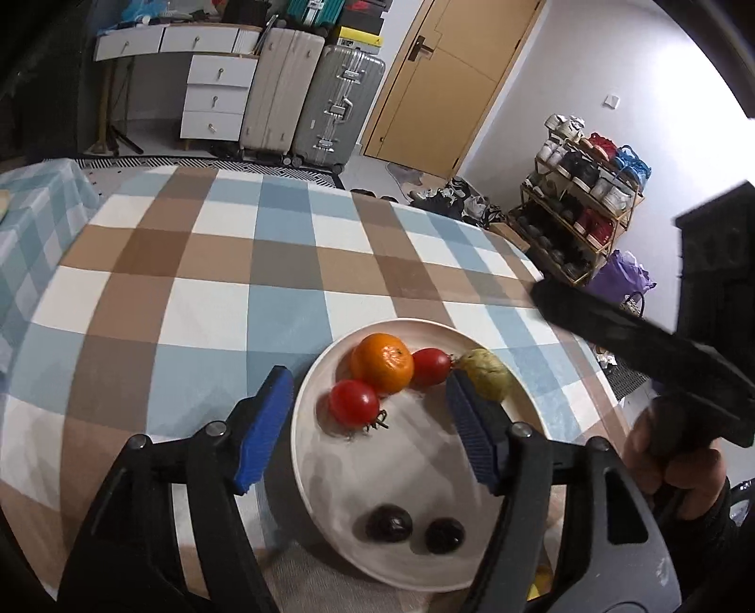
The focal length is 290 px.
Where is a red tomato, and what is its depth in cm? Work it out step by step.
Position in the image: (431, 362)
Edges: (432, 348), (432, 385)
Apparent size = 385 - 348 = 37 px
True size: about 2.8 cm
Depth = focal length * true size / apparent size = 290 * 2.8 / 37 = 21.9 cm
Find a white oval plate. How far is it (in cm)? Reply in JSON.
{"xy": [413, 465], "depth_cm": 16.6}
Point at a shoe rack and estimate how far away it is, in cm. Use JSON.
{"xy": [593, 256], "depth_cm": 126.7}
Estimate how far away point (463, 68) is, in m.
1.709
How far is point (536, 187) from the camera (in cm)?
148.9
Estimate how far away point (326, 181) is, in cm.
151.4
